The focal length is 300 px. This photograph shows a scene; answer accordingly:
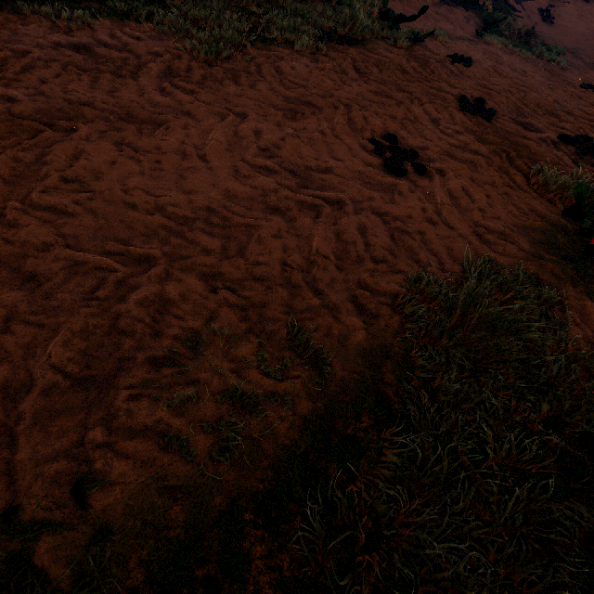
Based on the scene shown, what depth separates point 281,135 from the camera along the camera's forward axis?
2699 mm

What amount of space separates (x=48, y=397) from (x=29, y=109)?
2.30 m

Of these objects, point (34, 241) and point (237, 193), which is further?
point (237, 193)

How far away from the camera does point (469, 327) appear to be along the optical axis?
5.20ft

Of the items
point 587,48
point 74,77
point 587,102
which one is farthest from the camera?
point 587,48

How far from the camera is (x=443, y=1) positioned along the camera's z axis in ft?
30.3

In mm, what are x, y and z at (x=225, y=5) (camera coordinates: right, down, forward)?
(-1117, -4592, 4672)

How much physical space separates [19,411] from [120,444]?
382mm

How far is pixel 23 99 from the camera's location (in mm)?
2229

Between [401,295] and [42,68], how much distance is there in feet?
11.5

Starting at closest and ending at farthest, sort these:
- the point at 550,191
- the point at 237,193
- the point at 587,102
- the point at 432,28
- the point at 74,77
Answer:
1. the point at 237,193
2. the point at 74,77
3. the point at 550,191
4. the point at 587,102
5. the point at 432,28

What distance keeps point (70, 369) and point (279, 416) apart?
849 mm

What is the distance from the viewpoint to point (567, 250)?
2.50 m

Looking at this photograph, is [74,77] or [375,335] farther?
[74,77]

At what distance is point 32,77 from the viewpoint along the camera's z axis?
7.88 feet

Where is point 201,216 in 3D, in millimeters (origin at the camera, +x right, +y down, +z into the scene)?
(-599, -505, 1869)

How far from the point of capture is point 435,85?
4.70m

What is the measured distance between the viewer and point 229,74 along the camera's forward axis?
3.26 metres

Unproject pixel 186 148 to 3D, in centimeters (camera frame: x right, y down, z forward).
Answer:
(-84, -112, 225)

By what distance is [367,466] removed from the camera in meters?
1.18

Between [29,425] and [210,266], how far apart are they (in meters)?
0.98

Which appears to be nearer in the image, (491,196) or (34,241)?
(34,241)

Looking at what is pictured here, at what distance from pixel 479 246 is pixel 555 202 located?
5.17ft
